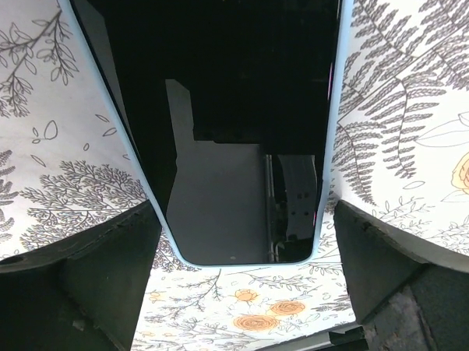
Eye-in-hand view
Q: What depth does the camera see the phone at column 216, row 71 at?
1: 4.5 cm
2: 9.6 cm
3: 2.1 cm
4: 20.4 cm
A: 2: 9.6 cm
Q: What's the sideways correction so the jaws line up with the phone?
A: 0.9 cm to the left.
